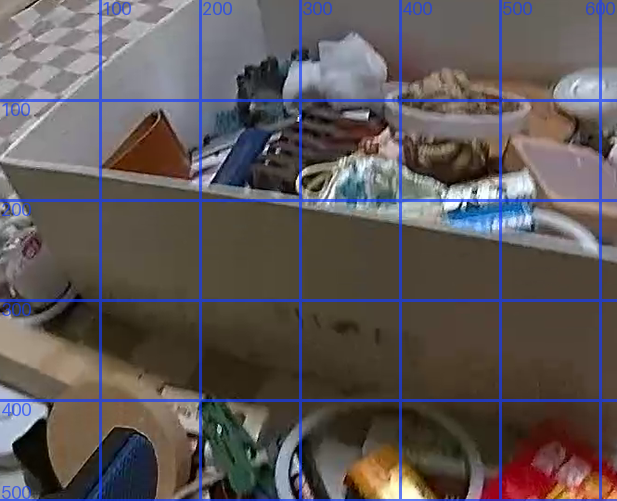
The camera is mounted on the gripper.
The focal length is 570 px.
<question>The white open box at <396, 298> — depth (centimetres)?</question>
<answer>Around 19.5 cm</answer>
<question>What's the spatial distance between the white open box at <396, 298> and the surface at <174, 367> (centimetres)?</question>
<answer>Around 14.8 cm</answer>
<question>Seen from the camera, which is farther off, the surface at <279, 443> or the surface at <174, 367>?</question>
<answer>The surface at <174, 367></answer>
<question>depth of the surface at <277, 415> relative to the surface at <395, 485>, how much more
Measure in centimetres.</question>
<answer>Around 5.7 cm</answer>
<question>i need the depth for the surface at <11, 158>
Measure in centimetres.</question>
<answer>Around 26.0 cm</answer>
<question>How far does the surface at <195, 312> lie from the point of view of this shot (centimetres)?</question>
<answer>Around 27.0 cm</answer>
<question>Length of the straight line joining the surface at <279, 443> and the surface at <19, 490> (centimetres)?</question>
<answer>Around 14.2 cm</answer>
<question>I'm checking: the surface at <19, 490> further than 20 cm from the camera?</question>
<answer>Yes</answer>
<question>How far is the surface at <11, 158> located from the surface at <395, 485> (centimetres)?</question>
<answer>Around 23.5 cm</answer>
